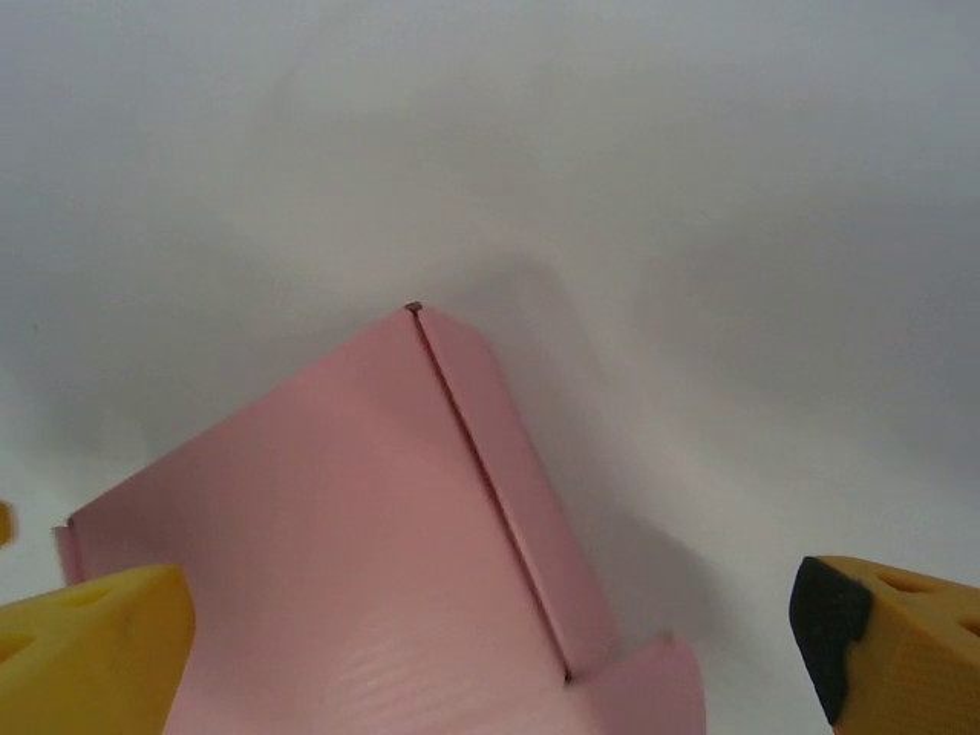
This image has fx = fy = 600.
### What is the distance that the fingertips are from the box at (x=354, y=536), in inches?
2.6 in

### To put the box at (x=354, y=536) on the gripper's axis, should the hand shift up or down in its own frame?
down

